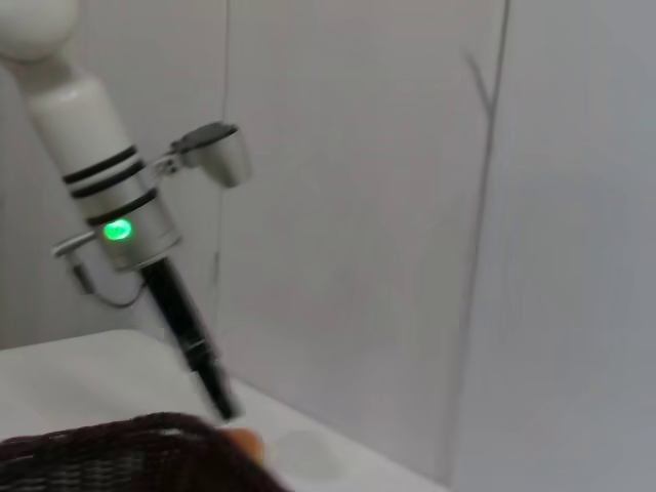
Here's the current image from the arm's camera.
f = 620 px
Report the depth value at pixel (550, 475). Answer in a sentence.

The depth of pixel (550, 475) is 0.541 m.

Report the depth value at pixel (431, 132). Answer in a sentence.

The depth of pixel (431, 132) is 0.589 m.

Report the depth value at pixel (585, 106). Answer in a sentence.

The depth of pixel (585, 106) is 0.492 m.

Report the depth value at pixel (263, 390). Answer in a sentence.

The depth of pixel (263, 390) is 0.792 m.

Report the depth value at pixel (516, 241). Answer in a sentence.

The depth of pixel (516, 241) is 0.540 m.

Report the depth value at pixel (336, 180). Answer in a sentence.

The depth of pixel (336, 180) is 0.675 m.

